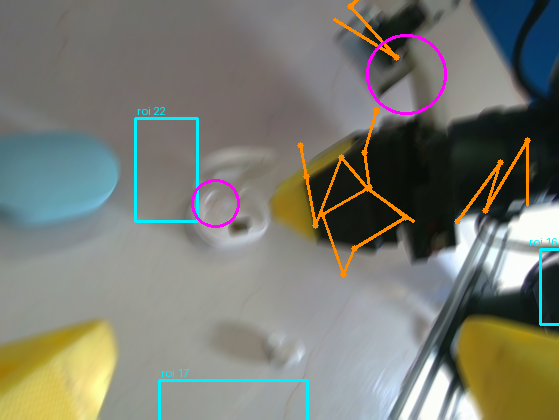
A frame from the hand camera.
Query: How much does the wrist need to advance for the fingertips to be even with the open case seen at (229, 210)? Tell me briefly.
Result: 5 inches.
